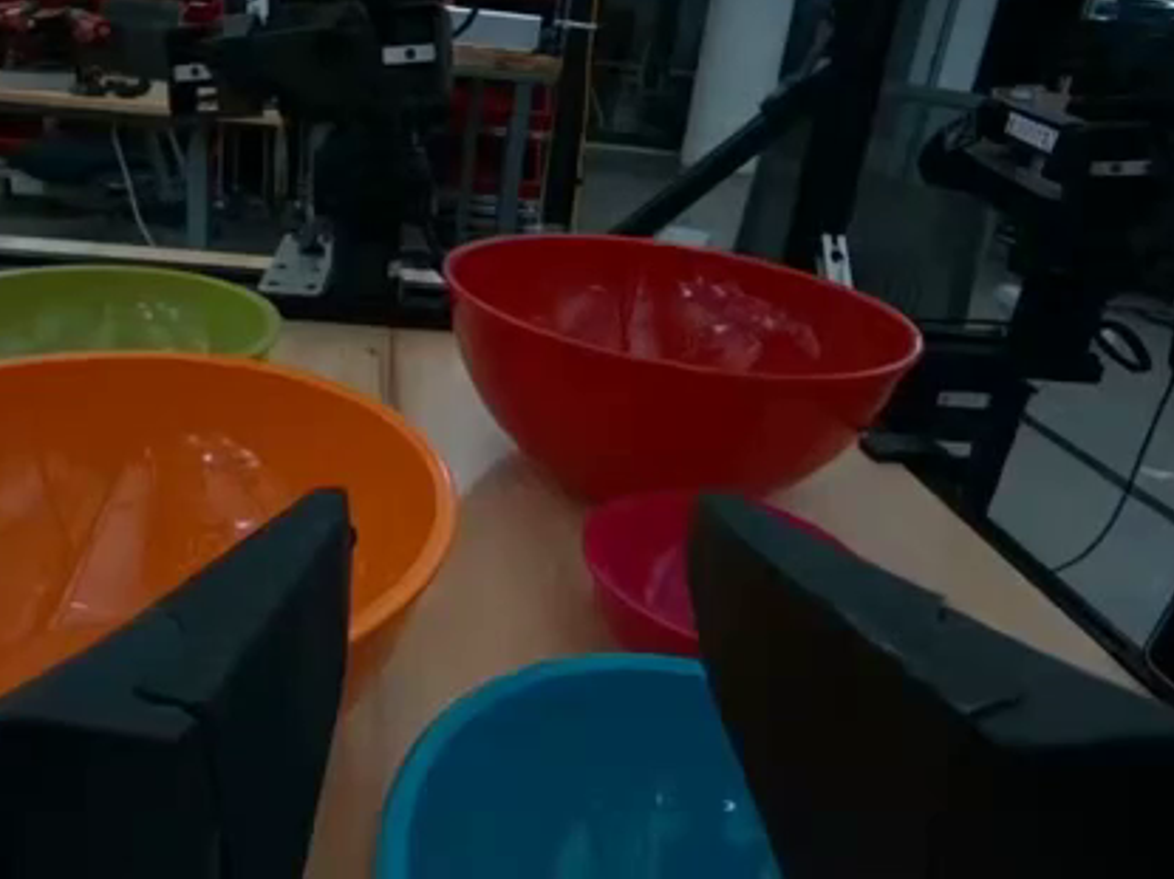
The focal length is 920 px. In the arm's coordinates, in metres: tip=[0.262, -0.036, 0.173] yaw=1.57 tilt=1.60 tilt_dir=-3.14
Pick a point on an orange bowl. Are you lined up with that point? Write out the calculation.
Orange bowl: pixel (55, 529)
Where the gripper would land if lowered vertically: below the image
Gap right in the image ≈ -0.157 m
Gap up in the image ≈ 0.229 m
Image right, in the arm's axes = (cos(yaw), sin(yaw)) = (cos(1.57), sin(1.57)) = (0.001, 1.000)
Image up, in the arm's axes = (-sin(yaw), cos(yaw)) = (-1.000, 0.001)
Move = gap right × image right + gap up × image up = -0.157 × (0.001, 1.000) + 0.229 × (-1.000, 0.001) = (-0.229, -0.157) m
Goal = tip + move = (0.262, -0.036) + (-0.229, -0.157) = (0.033, -0.193) m
Distance to move = √((-0.229)² + (-0.157)²) = 0.278 m
Lined up (within 0.02 m)? 0.278 ≥ 0.02, so no
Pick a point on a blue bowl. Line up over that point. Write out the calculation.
Blue bowl: pixel (578, 784)
Where the gripper would land if lowered vertically: below the image
Gap right in the image ≈ 0.041 m
Gap up in the image ≈ 0.121 m
Image right, in the arm's axes = (cos(yaw), sin(yaw)) = (cos(1.57), sin(1.57)) = (0.001, 1.000)
Image up, in the arm's axes = (-sin(yaw), cos(yaw)) = (-1.000, 0.001)
Move = gap right × image right + gap up × image up = 0.041 × (0.001, 1.000) + 0.121 × (-1.000, 0.001) = (-0.121, 0.041) m
Goal = tip + move = (0.262, -0.036) + (-0.121, 0.041) = (0.141, 0.005) m
Distance to move = √((-0.121)² + 0.041²) = 0.128 m
Lined up to begin with (within 0.02 m)? 0.128 ≥ 0.02, so no
